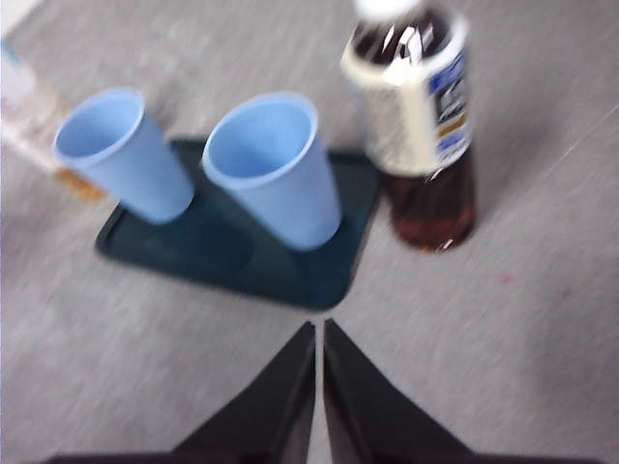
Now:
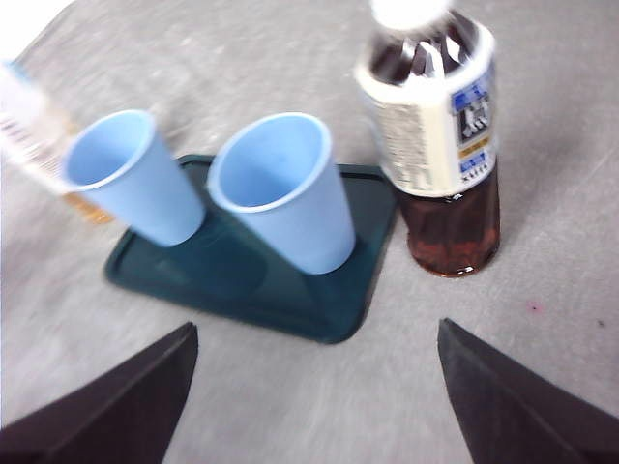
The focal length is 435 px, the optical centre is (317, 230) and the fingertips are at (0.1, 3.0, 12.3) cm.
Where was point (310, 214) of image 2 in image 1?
[299, 189]
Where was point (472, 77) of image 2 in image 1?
[448, 61]
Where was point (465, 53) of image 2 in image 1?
[442, 39]
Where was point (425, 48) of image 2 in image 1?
[404, 34]
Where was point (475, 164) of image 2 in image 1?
[451, 145]
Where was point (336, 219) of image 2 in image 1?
[323, 197]
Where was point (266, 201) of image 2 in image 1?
[257, 176]
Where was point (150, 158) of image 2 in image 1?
[141, 136]
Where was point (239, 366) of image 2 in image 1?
[230, 332]
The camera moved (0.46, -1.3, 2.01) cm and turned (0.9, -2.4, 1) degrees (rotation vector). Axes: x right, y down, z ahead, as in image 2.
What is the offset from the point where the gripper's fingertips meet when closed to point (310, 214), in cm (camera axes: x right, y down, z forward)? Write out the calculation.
In image 1: (299, 189)
Lens distortion: small
With the camera's turn undone = (299, 189) rotated by (-0.9, 2.4, -1) degrees = (317, 196)
Disparity in y = 196 - 214 = -18 px
Pixels from centre = 196 - 230 = -34 px
Depth = (focal length × move down - pixels from centre × move ahead) / disparity = (435 × (-1.3) - (-34) × 2.01) / (-18) = (-565.5 - (-68.34)) / (-18) = -497.16 / (-18) = 27.6 cm
Right of the camera = (x - centre x) × depth / focal length = (310 - 317) × 27.6 / 435 = -0.4 cm
Down from the camera = (y - centre y) × depth / focal length = (214 - 230) × 27.6 / 435 = -1.0 cm
From the fingertips = (right, down, depth) - fingertips = (-0.4, -1.0, 27.6) - (0.1, 3.0, 12.3) = (-0.5, -4.0, 15.3) cm
Between the fingers? no
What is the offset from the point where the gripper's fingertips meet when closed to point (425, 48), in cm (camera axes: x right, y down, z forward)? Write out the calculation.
In image 1: (404, 34)
Lens distortion: small
With the camera's turn undone = (404, 34) rotated by (-0.9, 2.4, -1) degrees = (419, 39)
Disparity in y = 39 - 48 = -9 px, too small to triangulate
Depth ≈ 18.5 cm
Right of the camera = (x - centre x) × depth / focal length = (425 - 317) × 18.5 / 435 = 4.6 cm
Down from the camera = (y - centre y) × depth / focal length = (48 - 230) × 18.5 / 435 = -7.7 cm
From the fingertips = (right, down, depth) - fingertips = (4.6, -7.7, 18.5) - (0.1, 3.0, 12.3) = (4.5, -10.7, 6.2) cm
Between the fingers? no
